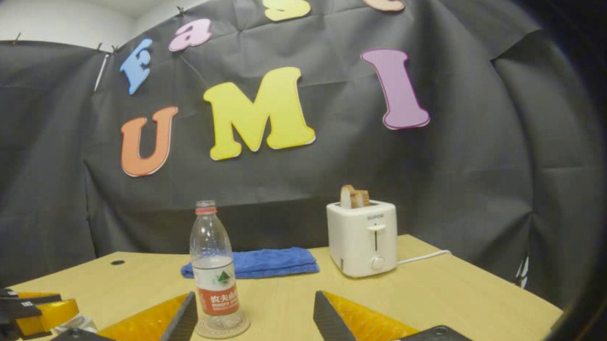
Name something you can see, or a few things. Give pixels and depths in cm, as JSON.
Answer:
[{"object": "bottle", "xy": [216, 275], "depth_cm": 27.5}, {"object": "white toaster", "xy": [362, 237], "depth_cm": 43.0}, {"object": "coaster", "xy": [222, 331], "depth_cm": 25.4}]

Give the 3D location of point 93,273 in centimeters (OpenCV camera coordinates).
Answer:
(-63.3, 35.2, 43.6)

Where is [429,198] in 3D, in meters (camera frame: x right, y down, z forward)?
(0.373, 0.081, 0.611)

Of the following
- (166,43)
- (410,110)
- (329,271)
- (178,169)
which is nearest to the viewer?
(329,271)

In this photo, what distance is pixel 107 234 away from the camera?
778mm

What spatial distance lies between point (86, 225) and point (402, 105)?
145.2 centimetres

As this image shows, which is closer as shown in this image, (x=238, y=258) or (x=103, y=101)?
(x=238, y=258)

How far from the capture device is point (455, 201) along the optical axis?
0.57m

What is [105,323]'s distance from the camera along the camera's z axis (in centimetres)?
20.4

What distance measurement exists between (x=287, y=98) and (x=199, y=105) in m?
0.34

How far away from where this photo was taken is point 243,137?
2.383 feet

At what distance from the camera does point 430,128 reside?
608 mm

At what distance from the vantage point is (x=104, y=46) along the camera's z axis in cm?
105.3

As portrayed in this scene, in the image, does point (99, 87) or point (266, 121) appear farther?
point (99, 87)

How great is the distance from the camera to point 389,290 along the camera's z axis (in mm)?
354

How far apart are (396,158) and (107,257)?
1.12m

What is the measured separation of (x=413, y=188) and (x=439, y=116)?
0.26 m

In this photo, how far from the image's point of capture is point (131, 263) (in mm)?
565
